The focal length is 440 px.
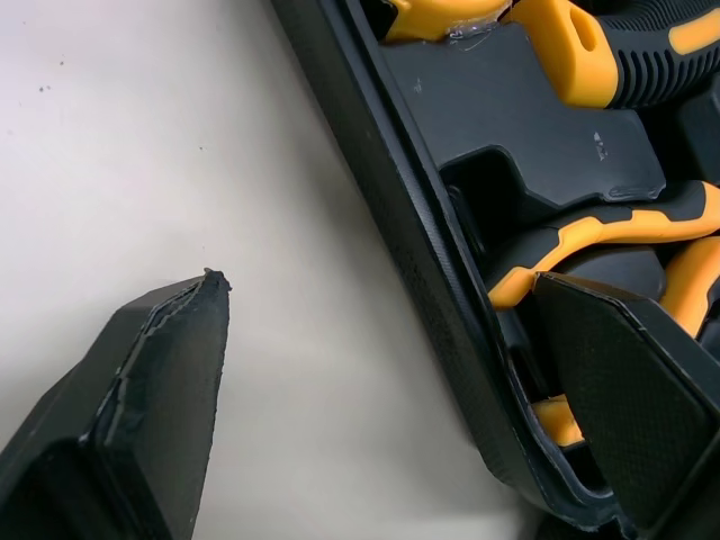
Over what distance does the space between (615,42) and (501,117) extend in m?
0.044

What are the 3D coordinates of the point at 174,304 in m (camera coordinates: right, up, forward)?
(-0.031, -0.006, 0.073)

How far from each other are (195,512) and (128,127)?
81 millimetres

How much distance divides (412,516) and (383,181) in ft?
0.277

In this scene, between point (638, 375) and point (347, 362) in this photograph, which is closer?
point (638, 375)

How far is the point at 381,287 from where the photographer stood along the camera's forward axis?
0.115 metres

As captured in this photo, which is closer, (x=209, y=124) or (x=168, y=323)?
(x=168, y=323)

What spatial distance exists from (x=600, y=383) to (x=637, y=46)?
0.097 meters

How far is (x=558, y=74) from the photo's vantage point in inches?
4.42

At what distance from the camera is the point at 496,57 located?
0.107 metres

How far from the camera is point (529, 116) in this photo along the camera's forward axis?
0.354 ft

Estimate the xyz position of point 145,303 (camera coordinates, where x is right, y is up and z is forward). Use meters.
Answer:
(-0.036, -0.006, 0.073)

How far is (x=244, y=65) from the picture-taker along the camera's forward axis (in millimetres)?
109

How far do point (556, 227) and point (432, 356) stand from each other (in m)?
0.045

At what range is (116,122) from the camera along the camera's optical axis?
3.85 inches

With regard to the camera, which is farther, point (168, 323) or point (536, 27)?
point (536, 27)

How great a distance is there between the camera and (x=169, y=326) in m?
0.068

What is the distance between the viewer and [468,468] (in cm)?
11.9

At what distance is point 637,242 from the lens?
0.379ft

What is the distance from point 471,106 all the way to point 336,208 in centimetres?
4.0

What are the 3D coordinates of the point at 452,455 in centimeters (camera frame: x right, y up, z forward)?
(2.5, -5.0, 11.8)
